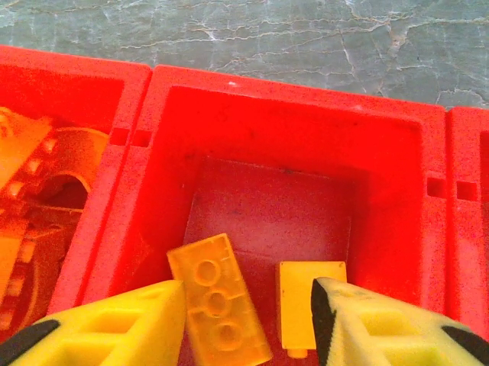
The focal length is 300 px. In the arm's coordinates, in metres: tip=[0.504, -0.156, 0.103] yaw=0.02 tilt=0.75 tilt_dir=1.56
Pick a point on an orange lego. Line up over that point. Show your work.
Orange lego: at (226, 333)
Where the gripper would land: (244, 288)
Offset right in the image ≈ -0.008 m
Offset up in the image ≈ -0.020 m
Image right, in the arm's axes = (cos(yaw), sin(yaw)) = (cos(0.02), sin(0.02)) = (1.000, 0.020)
Image up, in the arm's axes = (-sin(yaw), cos(yaw)) = (-0.020, 1.000)
Move = offset right × image right + offset up × image up = -0.008 × (1.000, 0.020) + (-0.020) × (-0.020, 1.000) = (-0.008, -0.020) m
New position = tip + move = (0.504, -0.156) + (-0.008, -0.020) = (0.496, -0.176) m
Length of the move = √((-0.008)² + (-0.020)²) = 0.022 m
Lined up to begin with (within 0.02 m)? 0.022 ≥ 0.02, so no
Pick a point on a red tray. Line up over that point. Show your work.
Red tray: at (309, 174)
Where the gripper would land: (244, 288)
Offset right in the image ≈ 0.042 m
Offset up in the image ≈ 0.066 m
Image right, in the arm's axes = (cos(yaw), sin(yaw)) = (cos(0.02), sin(0.02)) = (1.000, 0.020)
Image up, in the arm's axes = (-sin(yaw), cos(yaw)) = (-0.020, 1.000)
Move = offset right × image right + offset up × image up = 0.042 × (1.000, 0.020) + 0.066 × (-0.020, 1.000) = (0.041, 0.067) m
New position = tip + move = (0.504, -0.156) + (0.041, 0.067) = (0.545, -0.089) m
Length of the move = √(0.041² + 0.067²) = 0.079 m
Lined up to begin with (within 0.02 m)? 0.079 ≥ 0.02, so no
